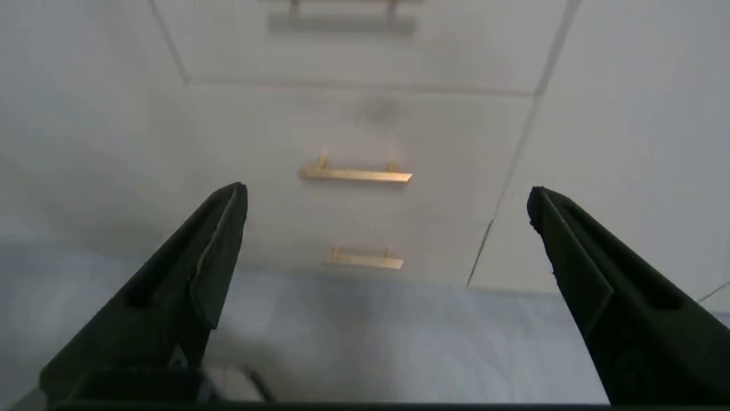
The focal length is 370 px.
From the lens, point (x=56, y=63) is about 430 mm away.
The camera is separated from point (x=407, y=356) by 714 mm.
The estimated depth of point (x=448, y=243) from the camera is 650 mm.
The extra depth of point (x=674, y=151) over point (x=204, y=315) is 352 mm.
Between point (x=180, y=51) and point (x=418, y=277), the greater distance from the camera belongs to point (x=418, y=277).
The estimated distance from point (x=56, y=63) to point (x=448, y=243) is 599 mm.
